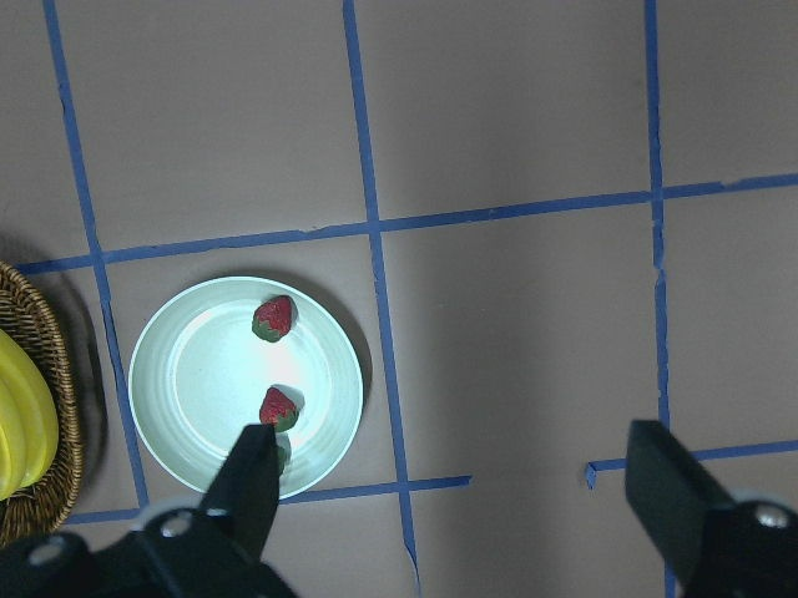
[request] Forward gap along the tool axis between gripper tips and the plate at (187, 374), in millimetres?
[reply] Roughly 327 millimetres.
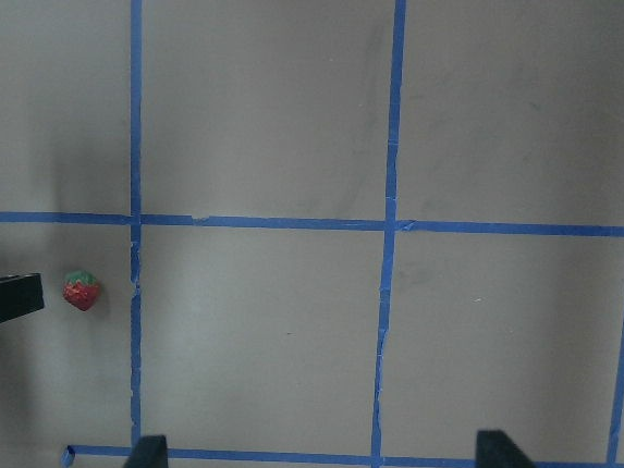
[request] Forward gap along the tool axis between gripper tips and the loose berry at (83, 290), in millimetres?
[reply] Roughly 304 millimetres.
